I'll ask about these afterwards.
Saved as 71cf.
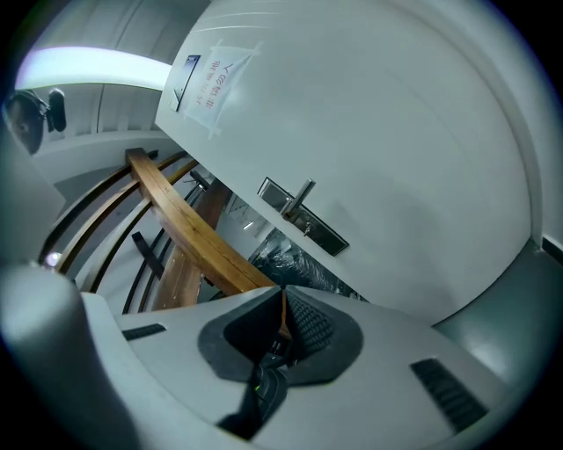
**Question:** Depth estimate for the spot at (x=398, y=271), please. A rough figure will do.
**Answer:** The depth is 37 centimeters.

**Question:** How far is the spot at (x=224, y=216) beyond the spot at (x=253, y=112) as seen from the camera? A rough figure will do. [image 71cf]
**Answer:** 284 centimeters behind.

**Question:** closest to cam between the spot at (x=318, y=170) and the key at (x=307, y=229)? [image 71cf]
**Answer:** The nearer one is the spot at (x=318, y=170).

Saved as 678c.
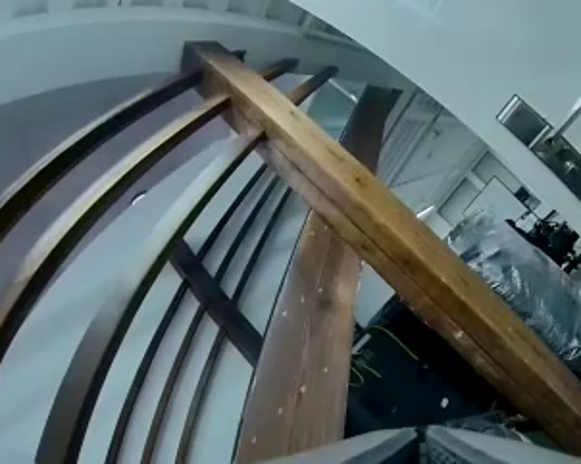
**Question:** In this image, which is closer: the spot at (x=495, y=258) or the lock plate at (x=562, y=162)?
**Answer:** Looks like the lock plate at (x=562, y=162).

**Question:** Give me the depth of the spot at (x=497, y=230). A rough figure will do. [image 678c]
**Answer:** 119 centimeters or so.

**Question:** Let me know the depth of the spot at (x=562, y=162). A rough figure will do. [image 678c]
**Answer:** Looks like 45 centimeters.

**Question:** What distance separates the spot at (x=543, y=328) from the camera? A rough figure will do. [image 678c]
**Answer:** Estimated at 89 centimeters.

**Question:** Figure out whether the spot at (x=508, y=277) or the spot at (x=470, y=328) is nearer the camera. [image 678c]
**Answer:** Looks like the spot at (x=470, y=328).

